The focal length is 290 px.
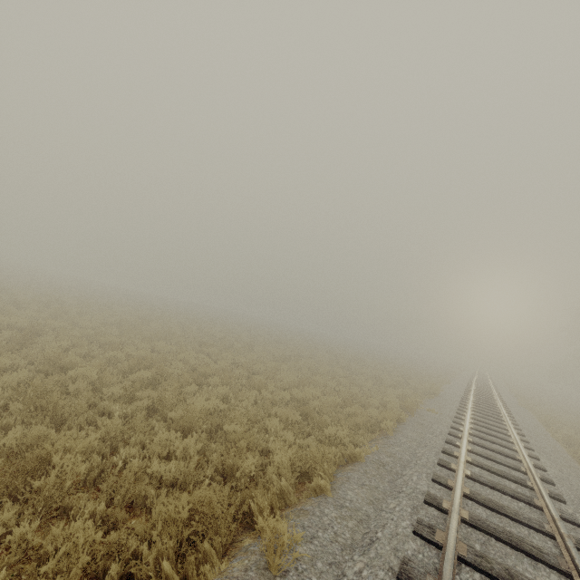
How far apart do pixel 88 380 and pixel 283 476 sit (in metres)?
5.82

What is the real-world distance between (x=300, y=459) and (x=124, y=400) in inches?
183

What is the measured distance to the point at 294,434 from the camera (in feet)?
25.5

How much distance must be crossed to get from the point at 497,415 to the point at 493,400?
6496 millimetres

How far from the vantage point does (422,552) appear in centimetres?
390

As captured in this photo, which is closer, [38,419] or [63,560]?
[63,560]

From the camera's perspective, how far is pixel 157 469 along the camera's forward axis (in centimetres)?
493

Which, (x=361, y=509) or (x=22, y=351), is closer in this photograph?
(x=361, y=509)

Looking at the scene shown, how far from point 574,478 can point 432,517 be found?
7.53 m

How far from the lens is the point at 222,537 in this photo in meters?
3.79

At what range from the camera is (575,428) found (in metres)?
16.9

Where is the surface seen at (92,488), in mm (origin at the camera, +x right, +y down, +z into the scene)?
(-2859, 2886, 4207)

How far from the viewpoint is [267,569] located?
3.28 meters

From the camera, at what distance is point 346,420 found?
9.37m

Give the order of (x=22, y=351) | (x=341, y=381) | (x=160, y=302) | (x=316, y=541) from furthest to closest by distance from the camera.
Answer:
(x=160, y=302) > (x=341, y=381) > (x=22, y=351) > (x=316, y=541)

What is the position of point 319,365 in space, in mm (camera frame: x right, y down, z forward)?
(1933, 4966, 19031)

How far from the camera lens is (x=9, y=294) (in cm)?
1745

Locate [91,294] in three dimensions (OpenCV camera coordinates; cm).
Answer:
(-1934, 49, 2833)

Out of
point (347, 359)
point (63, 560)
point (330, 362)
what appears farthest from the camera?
point (347, 359)

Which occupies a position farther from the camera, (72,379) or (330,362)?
(330,362)
